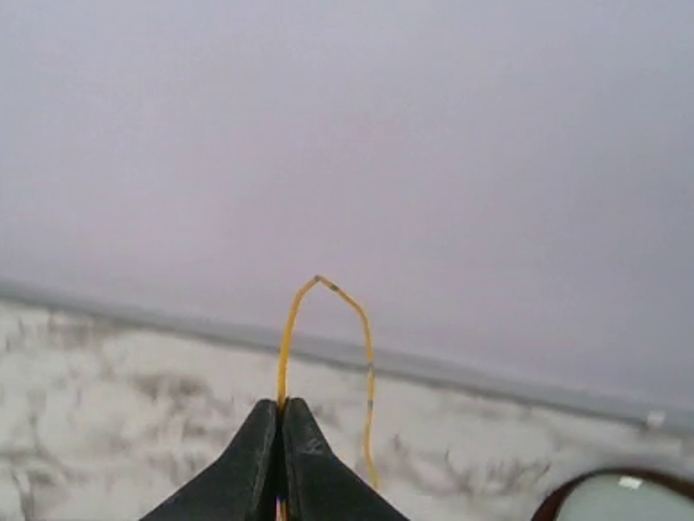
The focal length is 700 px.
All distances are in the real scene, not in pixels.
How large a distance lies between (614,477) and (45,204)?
25.65 inches

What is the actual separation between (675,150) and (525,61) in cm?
12.7

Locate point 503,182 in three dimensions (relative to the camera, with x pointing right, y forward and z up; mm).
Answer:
(126, 589, 62)

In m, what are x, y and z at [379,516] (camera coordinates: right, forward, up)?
(0.004, 0.085, -0.032)

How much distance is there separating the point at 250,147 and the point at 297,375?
25.7 centimetres

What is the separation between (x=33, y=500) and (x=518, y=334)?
0.515 metres

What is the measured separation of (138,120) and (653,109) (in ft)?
1.413

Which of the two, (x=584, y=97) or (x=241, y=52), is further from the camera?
(x=241, y=52)

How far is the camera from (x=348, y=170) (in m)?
0.626

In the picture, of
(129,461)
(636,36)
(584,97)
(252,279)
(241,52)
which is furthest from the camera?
(252,279)

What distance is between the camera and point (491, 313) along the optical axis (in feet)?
2.286

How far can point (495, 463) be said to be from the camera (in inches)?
26.26

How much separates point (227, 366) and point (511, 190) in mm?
365

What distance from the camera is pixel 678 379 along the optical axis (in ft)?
2.254

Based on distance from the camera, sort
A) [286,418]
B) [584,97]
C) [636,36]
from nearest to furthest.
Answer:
[286,418]
[636,36]
[584,97]

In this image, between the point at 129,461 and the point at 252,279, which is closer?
the point at 129,461

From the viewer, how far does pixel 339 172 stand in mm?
628

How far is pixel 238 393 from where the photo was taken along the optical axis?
742 millimetres

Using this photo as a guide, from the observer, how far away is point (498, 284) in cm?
66.7

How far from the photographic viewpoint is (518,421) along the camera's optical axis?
69.7 centimetres

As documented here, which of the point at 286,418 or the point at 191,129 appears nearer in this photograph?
the point at 286,418

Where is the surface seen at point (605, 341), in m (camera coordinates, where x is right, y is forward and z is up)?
(0.245, 0.681, -0.078)

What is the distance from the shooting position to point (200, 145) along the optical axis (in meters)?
0.652
